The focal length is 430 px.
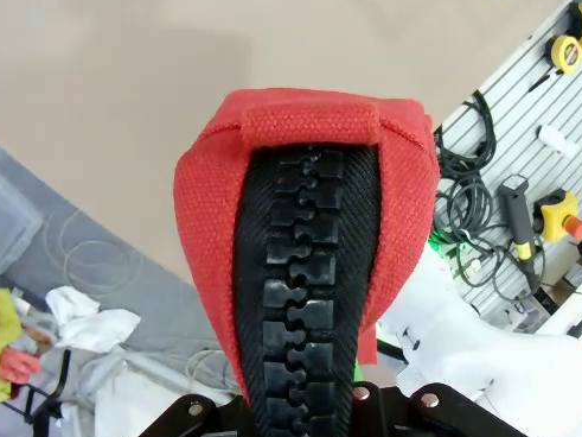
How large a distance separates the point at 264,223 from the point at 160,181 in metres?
0.339

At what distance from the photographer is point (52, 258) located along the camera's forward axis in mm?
1268

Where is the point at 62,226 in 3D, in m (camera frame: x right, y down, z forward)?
(-0.723, 0.022, 1.231)

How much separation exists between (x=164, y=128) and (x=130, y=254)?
1.070 metres

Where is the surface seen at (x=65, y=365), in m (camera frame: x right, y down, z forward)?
(-0.839, 0.541, 1.388)

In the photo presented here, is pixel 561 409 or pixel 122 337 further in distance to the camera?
pixel 122 337

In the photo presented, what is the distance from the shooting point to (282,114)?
0.086m

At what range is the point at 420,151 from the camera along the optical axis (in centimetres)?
9.2

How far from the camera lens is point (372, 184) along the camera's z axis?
0.277ft

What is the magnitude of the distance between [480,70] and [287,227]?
448 mm

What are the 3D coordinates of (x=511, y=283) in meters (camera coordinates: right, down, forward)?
(0.451, 0.131, 0.795)

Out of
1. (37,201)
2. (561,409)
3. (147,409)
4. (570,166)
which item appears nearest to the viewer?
(561,409)

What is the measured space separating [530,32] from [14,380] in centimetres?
165.7

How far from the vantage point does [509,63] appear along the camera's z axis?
0.591m

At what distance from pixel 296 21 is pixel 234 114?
12.05 inches

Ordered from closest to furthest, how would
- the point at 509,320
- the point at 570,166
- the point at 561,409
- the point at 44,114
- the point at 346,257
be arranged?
the point at 346,257
the point at 44,114
the point at 561,409
the point at 570,166
the point at 509,320

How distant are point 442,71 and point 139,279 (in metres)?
1.239

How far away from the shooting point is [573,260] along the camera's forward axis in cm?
79.2

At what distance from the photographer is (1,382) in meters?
1.172

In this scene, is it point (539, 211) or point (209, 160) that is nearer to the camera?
point (209, 160)

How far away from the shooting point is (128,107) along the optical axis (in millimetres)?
355

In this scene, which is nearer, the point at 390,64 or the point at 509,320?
the point at 390,64

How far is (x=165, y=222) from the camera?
41.6 centimetres
